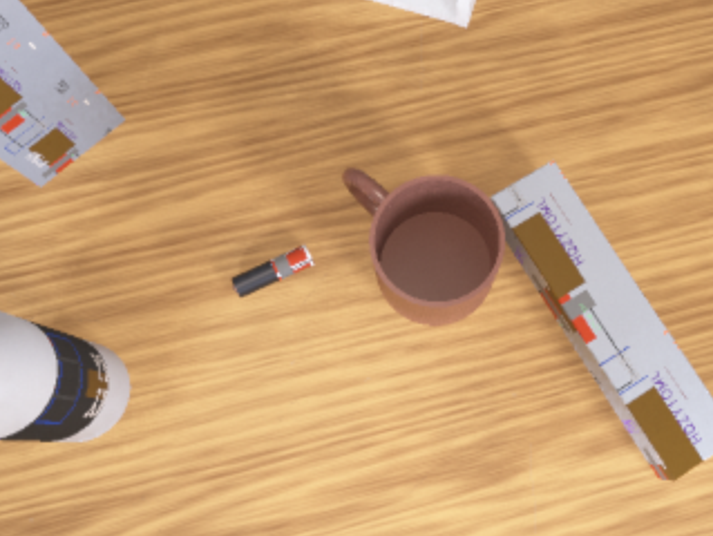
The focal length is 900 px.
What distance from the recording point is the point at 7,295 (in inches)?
23.62

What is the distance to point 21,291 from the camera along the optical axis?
1.969 ft

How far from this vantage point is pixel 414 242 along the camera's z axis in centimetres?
58.4

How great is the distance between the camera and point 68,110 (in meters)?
0.563

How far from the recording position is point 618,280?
0.535 meters

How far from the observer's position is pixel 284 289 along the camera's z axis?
1.930 ft

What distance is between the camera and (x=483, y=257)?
1.899 ft
